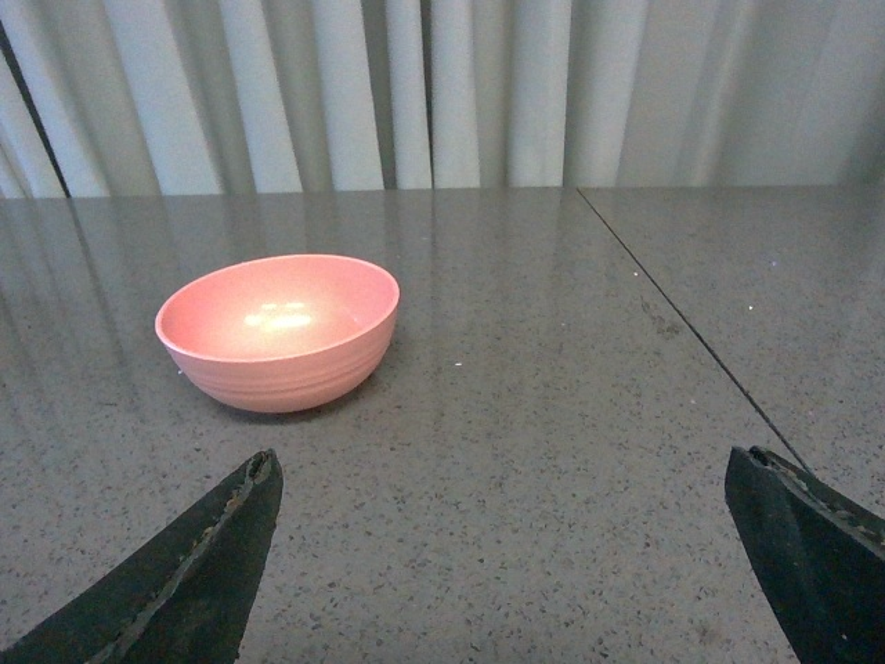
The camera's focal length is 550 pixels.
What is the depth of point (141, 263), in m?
0.518
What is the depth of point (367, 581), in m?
0.219
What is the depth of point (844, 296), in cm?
43.3
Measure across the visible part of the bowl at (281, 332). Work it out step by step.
Real span: about 12.0 cm
Edge pixels: (156, 333), (392, 333)
Span in the image = 392 - 156 = 236 px
